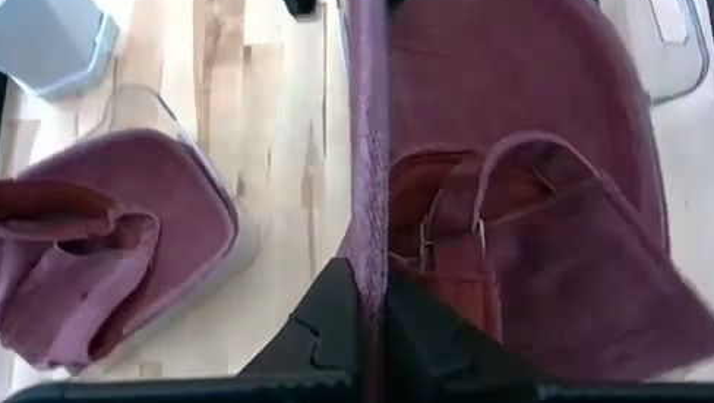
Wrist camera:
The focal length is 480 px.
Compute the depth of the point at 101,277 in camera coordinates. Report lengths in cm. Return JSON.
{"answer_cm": 37.5}
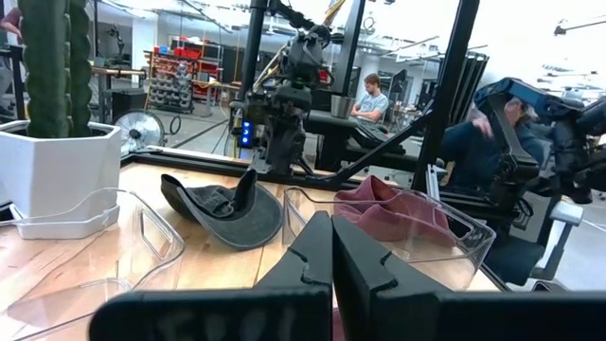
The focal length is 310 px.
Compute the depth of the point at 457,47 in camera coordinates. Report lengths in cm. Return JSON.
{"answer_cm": 69.9}
